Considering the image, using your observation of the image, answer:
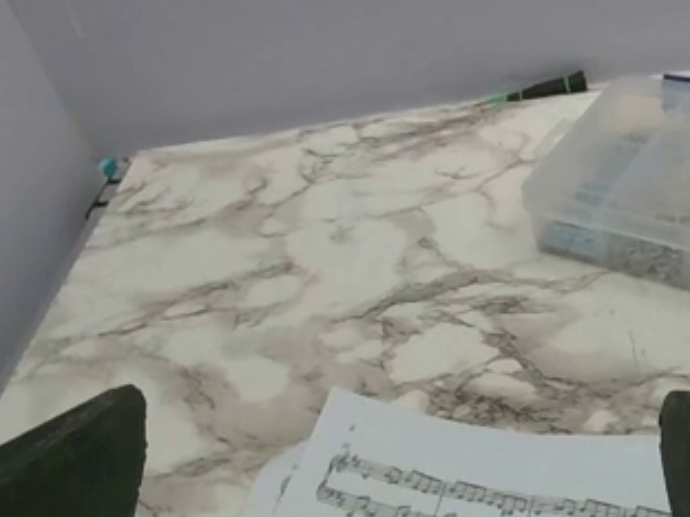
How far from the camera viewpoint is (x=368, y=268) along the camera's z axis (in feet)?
1.75

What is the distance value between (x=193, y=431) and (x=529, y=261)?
210mm

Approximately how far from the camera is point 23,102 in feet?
2.20

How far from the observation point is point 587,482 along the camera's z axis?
0.37 metres

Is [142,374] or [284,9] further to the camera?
[284,9]

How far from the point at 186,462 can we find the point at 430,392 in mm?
129

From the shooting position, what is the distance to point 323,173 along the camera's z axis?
0.63m

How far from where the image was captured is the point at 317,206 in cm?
59.7

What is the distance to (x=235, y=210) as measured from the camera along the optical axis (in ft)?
2.03

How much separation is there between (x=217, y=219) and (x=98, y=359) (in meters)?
0.13

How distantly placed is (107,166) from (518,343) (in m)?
0.43

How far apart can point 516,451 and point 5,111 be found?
1.484 feet

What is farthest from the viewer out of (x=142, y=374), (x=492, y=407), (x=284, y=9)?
(x=284, y=9)

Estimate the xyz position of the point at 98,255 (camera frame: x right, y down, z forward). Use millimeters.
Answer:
(-168, -2, 620)

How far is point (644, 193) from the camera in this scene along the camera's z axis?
461 mm

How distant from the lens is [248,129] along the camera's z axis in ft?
2.34

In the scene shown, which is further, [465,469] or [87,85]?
[87,85]

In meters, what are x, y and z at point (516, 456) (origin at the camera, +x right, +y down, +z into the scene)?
(0.080, 0.092, 0.394)

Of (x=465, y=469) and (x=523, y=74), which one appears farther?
(x=523, y=74)

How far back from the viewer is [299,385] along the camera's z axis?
1.547 feet

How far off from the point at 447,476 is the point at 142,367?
0.21m

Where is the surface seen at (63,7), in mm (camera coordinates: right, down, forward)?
(-205, -184, 669)

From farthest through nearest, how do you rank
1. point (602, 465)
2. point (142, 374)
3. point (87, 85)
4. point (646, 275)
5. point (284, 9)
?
1. point (87, 85)
2. point (284, 9)
3. point (142, 374)
4. point (646, 275)
5. point (602, 465)
